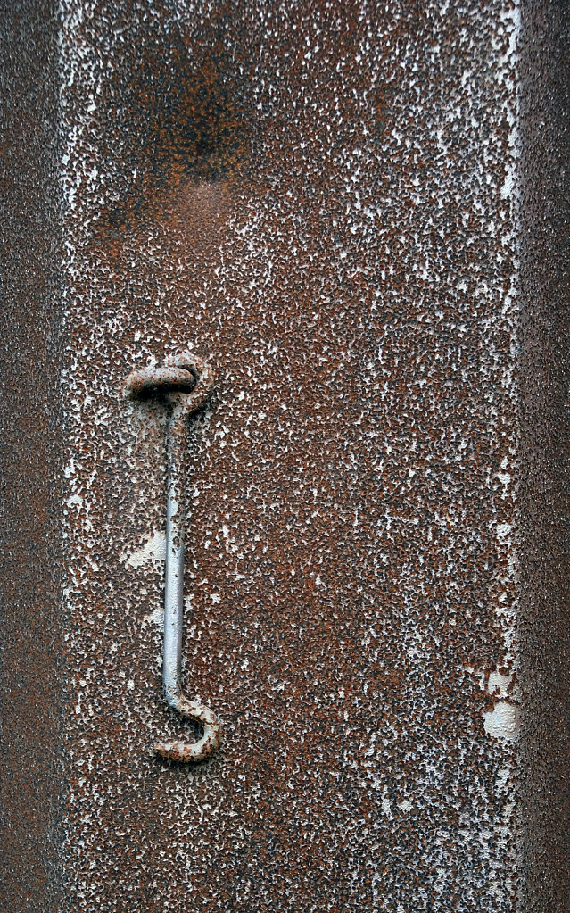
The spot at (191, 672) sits 35.9 cm from the camera.
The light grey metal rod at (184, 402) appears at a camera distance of 36.5 cm.
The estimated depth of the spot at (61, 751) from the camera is 36.2 cm.
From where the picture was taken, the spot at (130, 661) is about 36.2 cm away.
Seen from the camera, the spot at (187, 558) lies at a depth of 36.3 cm.
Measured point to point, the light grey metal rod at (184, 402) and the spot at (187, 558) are 5.8 cm apart.
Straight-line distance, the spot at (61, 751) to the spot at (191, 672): 5.7 cm.
